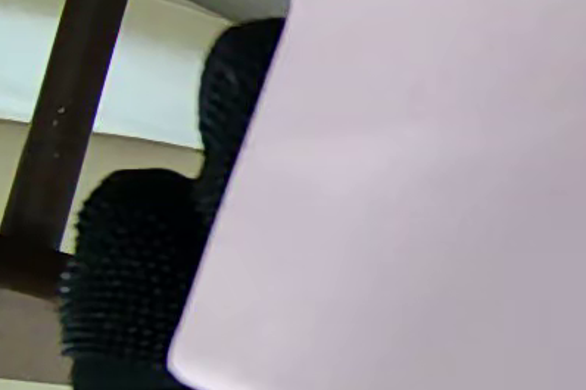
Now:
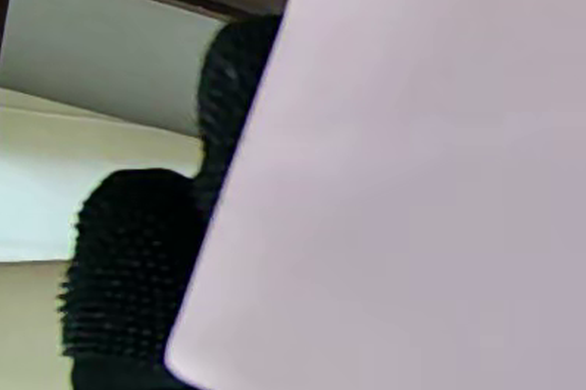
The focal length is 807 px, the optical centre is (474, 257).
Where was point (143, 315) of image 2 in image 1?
on the gripper
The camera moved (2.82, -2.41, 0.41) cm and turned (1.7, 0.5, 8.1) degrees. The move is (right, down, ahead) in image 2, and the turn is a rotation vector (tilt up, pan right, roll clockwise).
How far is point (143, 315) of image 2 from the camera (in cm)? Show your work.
Match in image 1: it moves with the camera, so can't triangulate
Depth by eye ~ 9.2 cm
